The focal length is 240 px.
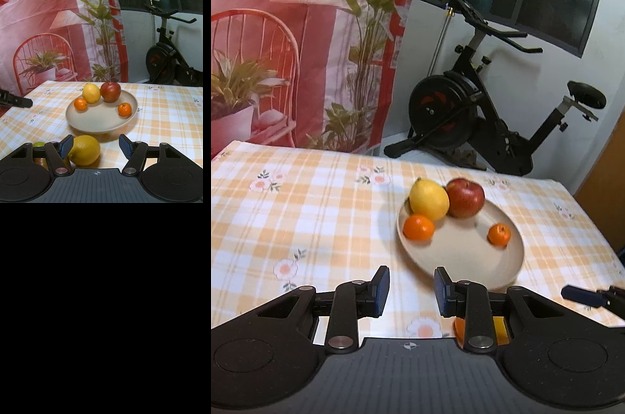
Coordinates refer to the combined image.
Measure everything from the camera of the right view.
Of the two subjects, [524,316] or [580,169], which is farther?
[580,169]

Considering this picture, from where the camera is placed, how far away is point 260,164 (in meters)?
0.370

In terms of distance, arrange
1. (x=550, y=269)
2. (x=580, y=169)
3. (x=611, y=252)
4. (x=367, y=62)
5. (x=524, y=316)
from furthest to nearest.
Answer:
(x=580, y=169) > (x=367, y=62) > (x=611, y=252) > (x=550, y=269) > (x=524, y=316)

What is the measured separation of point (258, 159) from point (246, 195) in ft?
0.374

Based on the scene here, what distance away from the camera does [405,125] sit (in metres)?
1.652

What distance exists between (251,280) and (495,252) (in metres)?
0.335

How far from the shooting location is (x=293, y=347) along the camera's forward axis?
0.167ft

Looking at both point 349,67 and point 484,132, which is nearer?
point 349,67

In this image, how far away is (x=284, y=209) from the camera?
309 millimetres

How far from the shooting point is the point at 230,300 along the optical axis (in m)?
0.189

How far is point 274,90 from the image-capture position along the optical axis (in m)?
0.472

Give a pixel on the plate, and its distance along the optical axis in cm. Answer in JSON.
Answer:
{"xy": [479, 264], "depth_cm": 31.9}

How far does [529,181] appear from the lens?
0.569 meters

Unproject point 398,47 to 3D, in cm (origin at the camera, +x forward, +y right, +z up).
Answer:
(81.1, -7.1, 65.3)

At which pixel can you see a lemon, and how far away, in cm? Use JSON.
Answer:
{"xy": [429, 200], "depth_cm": 32.7}

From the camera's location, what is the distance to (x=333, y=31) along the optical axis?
1.686 feet

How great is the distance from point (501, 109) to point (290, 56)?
1267 mm

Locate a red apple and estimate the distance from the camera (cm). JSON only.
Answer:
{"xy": [464, 197], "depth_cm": 34.5}

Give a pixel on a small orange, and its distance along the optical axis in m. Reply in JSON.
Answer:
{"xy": [418, 227], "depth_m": 0.307}

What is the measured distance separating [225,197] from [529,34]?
167.2 centimetres

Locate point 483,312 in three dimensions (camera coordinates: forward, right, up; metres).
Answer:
(0.077, 0.024, -0.037)
